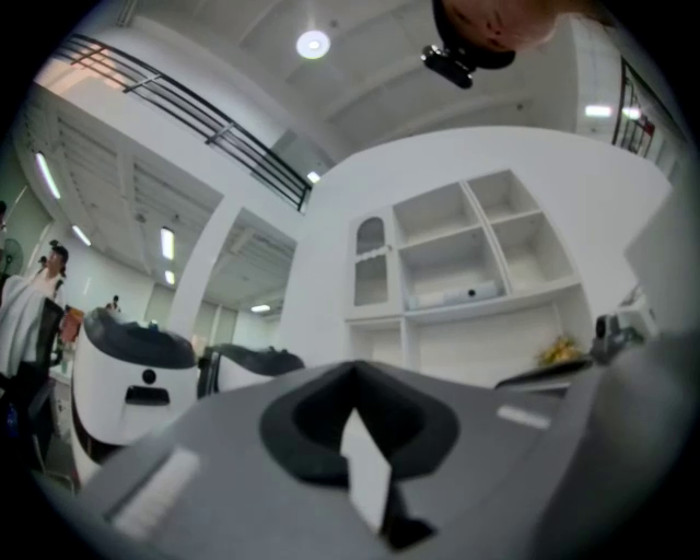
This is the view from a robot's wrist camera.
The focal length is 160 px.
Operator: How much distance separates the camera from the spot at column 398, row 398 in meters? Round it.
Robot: It's about 0.06 metres away.
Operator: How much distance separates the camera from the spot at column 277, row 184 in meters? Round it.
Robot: It's about 2.15 metres away.
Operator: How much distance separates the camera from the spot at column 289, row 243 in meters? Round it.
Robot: It's about 2.03 metres away.
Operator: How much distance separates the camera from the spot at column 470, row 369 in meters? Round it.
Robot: It's about 0.59 metres away.
